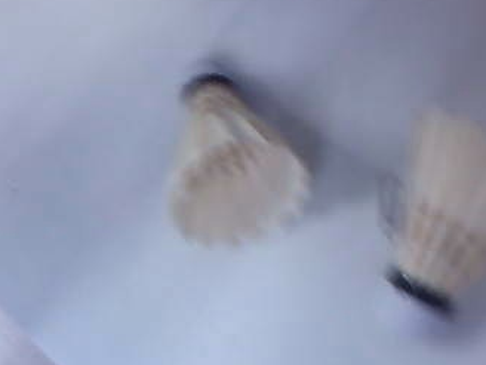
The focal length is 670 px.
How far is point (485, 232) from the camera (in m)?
0.252
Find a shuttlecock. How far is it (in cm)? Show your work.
Location: (240, 180)
Edge pixels: (230, 243), (250, 109)
Size in the image = sqrt((250 - 230)^2 + (243 - 109)^2) = 135 px
True size: about 6.3 cm
Distance = focal length * true size / size in the image = 670 * 6.3 / 135 = 31.3 cm
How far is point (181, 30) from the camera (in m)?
0.352
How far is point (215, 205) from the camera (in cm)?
32.1
